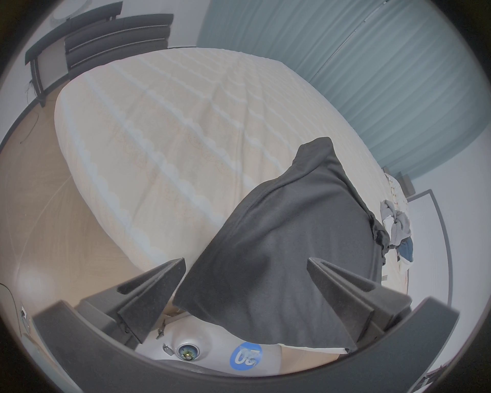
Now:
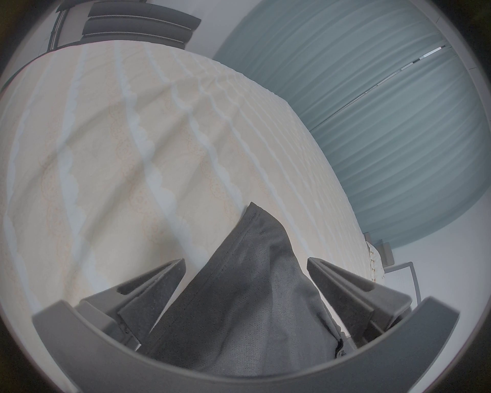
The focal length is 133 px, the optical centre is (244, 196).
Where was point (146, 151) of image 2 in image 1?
[243, 102]
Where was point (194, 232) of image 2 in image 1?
[273, 127]
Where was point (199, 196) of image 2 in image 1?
[269, 117]
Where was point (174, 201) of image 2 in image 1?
[262, 117]
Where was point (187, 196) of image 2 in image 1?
[265, 117]
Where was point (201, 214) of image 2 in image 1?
[272, 122]
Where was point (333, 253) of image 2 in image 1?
[344, 157]
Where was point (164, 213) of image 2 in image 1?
[262, 120]
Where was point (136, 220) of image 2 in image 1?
[255, 122]
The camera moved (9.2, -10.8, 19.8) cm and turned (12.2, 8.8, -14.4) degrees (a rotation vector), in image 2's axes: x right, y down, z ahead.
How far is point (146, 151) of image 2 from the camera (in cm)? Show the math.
Same point in image 1: (243, 102)
Lens distortion: too large to triangulate
Depth ≈ 10.3 cm
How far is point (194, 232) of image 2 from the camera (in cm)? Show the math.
Same point in image 1: (273, 127)
Lens distortion: too large to triangulate
Depth ≈ 10.9 cm
